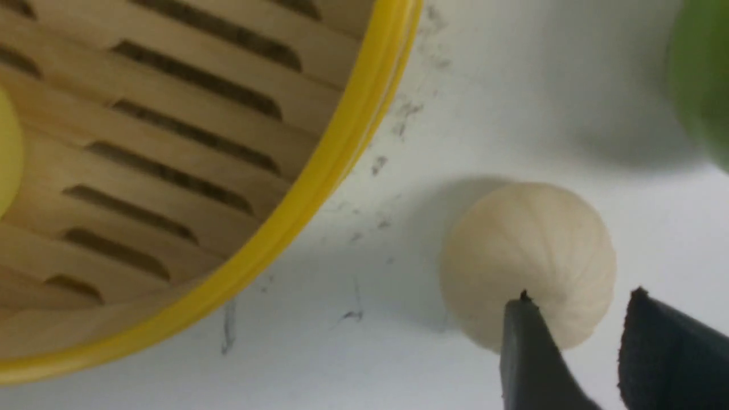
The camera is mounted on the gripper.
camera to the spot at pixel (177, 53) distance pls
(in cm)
14.4 cm.
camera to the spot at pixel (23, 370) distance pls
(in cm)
12.2 cm.
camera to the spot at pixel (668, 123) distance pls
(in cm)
16.3 cm.
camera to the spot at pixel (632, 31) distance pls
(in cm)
15.8 cm.
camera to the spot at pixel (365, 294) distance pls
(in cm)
18.3 cm.
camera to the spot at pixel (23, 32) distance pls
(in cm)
14.7 cm.
